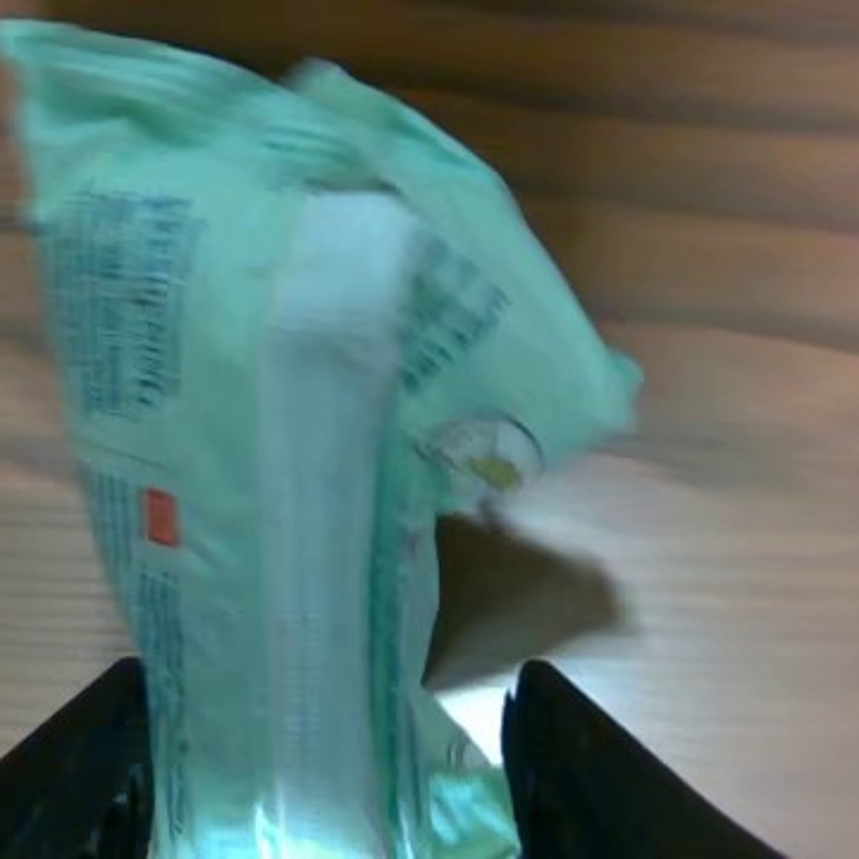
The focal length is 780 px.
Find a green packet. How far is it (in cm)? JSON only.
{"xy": [337, 366], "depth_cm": 8.4}
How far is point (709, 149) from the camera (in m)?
0.093
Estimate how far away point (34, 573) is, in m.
0.121
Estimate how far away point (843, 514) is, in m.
0.111
